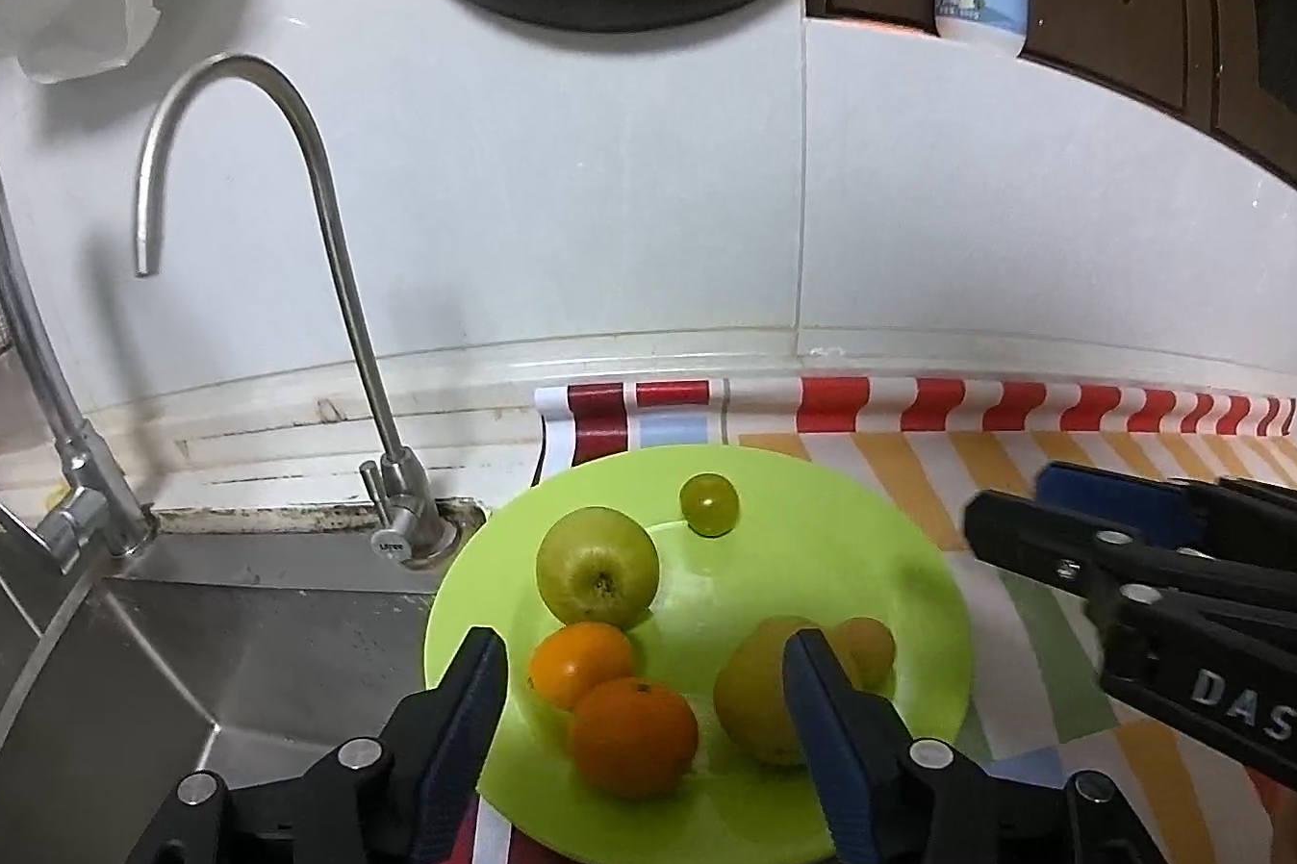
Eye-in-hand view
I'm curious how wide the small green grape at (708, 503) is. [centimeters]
about 2.8 centimeters
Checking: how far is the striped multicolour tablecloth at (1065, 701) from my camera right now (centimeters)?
about 19.3 centimeters
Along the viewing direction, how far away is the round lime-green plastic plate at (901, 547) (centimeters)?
about 25.1 centimeters
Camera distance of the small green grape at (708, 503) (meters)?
about 0.271 meters
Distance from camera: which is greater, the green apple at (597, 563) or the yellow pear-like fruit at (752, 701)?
the green apple
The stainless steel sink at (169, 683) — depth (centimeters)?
about 24.3 centimeters
